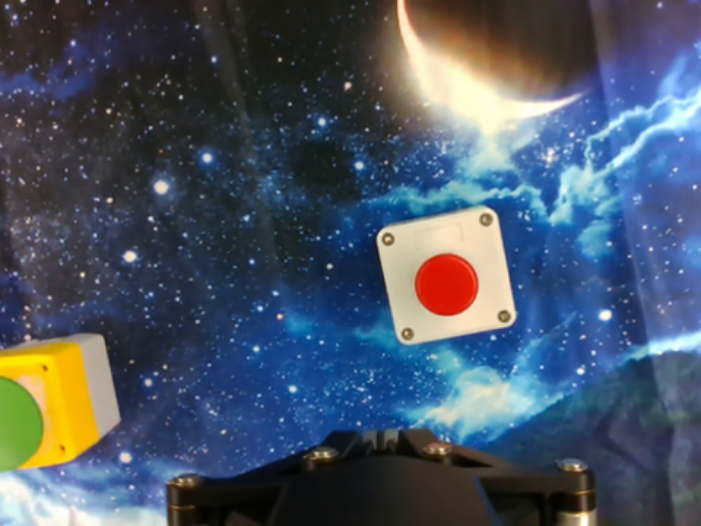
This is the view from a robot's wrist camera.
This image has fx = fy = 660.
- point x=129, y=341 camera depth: 48.2 cm
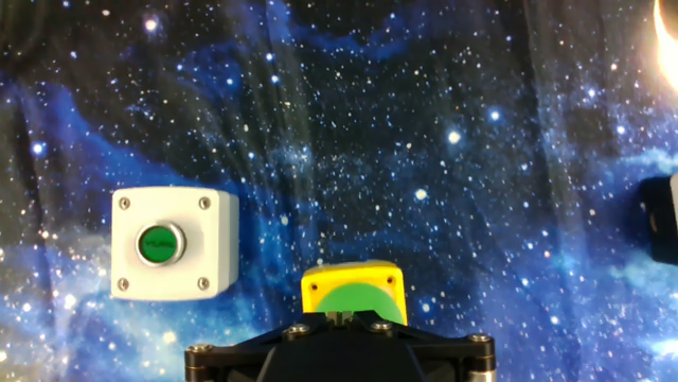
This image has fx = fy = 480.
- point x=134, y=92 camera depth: 39.3 cm
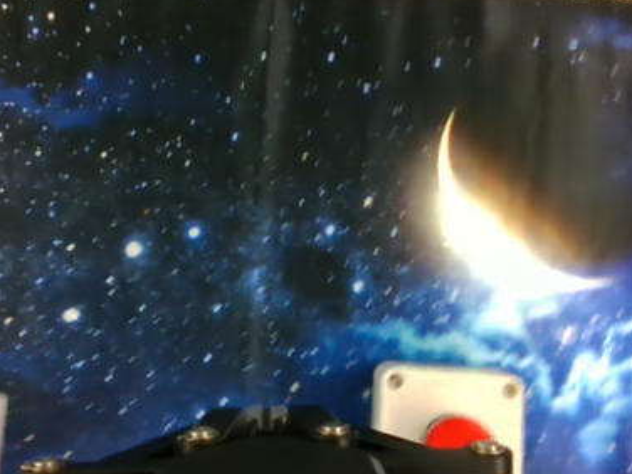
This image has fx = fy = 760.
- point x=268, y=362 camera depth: 45.9 cm
